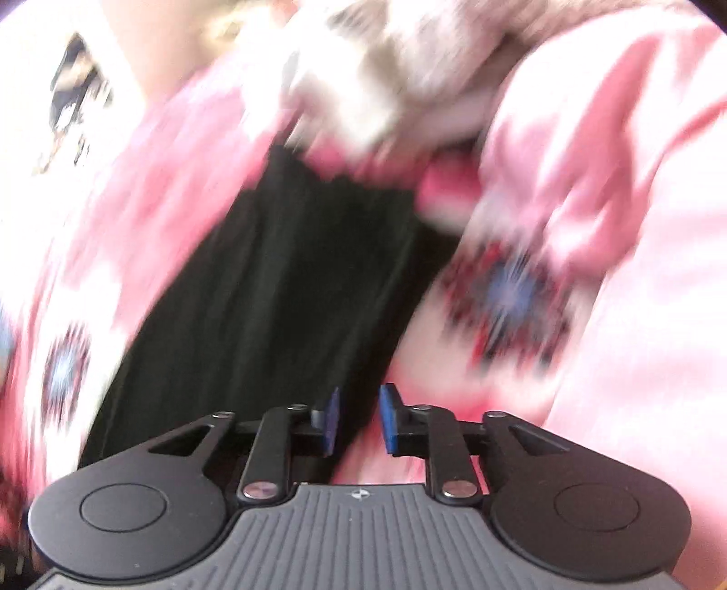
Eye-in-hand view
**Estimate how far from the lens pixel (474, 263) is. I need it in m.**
That's 0.287 metres.

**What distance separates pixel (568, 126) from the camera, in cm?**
Around 16.1 centimetres.

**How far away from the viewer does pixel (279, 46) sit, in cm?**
It's 33.3 centimetres away.

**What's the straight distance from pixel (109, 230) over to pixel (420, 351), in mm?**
Roughly 451 millimetres.

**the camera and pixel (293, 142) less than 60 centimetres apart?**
Yes

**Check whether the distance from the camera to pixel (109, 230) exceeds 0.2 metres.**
Yes

